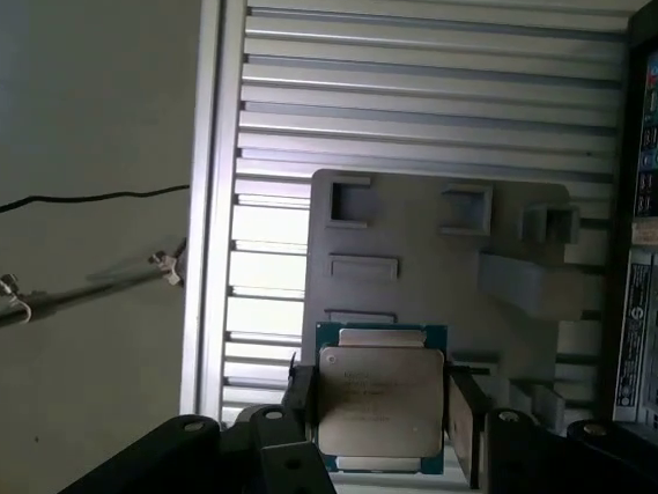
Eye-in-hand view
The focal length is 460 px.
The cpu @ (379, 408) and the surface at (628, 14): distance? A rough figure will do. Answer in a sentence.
The cpu @ (379, 408) and the surface at (628, 14) sit about 40 centimeters from each other.
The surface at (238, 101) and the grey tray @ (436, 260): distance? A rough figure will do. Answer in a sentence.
The surface at (238, 101) and the grey tray @ (436, 260) sit about 22 centimeters from each other.
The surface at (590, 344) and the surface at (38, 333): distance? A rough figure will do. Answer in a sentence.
The surface at (590, 344) and the surface at (38, 333) sit about 137 centimeters from each other.
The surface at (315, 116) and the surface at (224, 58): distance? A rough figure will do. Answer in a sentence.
The surface at (315, 116) and the surface at (224, 58) sit about 9 centimeters from each other.
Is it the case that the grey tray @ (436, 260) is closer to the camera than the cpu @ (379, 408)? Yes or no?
No
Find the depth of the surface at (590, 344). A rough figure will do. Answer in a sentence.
Relative to the camera, the surface at (590, 344) sits at a depth of 39 centimeters.
